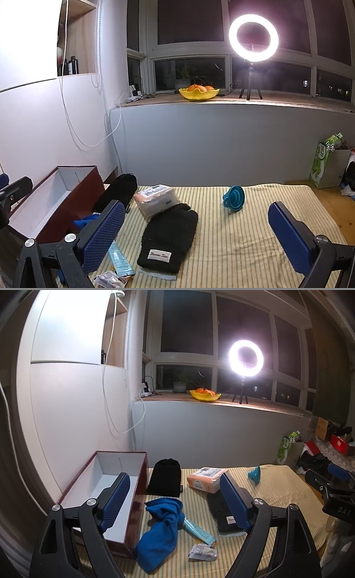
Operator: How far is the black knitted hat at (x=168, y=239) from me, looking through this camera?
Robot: 29.5 cm.
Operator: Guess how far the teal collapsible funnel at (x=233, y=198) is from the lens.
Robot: 38.7 cm.
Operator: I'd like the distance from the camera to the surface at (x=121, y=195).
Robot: 45.9 cm.
